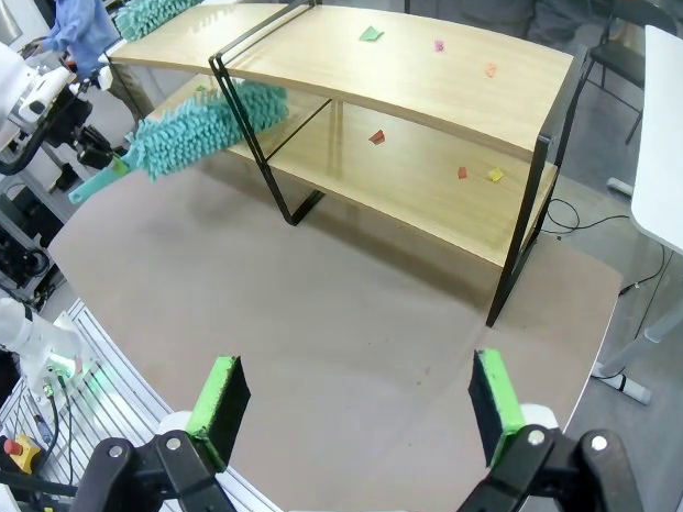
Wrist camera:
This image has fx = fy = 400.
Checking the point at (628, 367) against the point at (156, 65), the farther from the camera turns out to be the point at (628, 367).
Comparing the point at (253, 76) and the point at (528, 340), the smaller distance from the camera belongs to the point at (253, 76).
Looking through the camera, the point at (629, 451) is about 1.065 m away.
